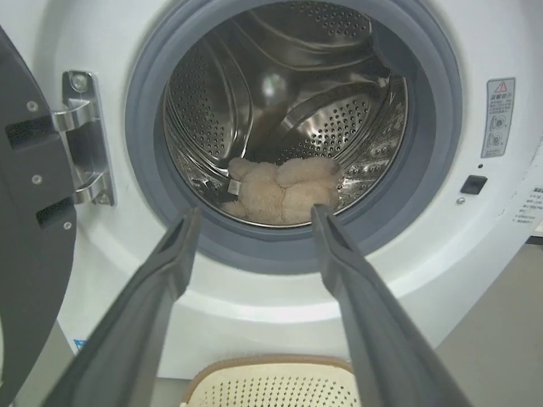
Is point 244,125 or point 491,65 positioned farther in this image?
point 244,125

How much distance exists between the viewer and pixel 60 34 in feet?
0.690

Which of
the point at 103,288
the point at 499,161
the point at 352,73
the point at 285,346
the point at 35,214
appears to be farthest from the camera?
the point at 352,73

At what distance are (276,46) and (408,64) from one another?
0.382 meters

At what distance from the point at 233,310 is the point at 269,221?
7.39 inches

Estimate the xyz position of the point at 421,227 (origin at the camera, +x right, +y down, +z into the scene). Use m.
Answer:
(0.184, 0.030, 0.343)

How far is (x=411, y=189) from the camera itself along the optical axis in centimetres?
31.7

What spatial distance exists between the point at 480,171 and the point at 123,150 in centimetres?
38.0

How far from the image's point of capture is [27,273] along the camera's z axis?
8.89 inches

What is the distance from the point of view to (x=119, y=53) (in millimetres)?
226

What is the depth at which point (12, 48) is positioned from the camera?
169 mm

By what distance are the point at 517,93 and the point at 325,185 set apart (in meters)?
0.298

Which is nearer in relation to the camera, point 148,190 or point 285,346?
point 148,190

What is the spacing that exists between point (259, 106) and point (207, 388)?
0.552m

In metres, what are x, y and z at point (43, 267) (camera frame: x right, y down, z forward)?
(-0.206, 0.058, 0.240)

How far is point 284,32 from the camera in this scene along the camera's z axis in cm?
54.2

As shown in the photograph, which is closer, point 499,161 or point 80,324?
point 499,161

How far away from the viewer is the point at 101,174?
0.925ft

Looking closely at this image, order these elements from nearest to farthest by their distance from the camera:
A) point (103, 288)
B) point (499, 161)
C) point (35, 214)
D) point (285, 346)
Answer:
point (35, 214)
point (499, 161)
point (103, 288)
point (285, 346)

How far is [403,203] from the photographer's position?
0.325m

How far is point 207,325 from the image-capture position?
40.8cm

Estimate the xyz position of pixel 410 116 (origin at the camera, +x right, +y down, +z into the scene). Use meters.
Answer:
(0.149, -0.094, 0.296)

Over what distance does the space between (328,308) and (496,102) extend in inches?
12.67
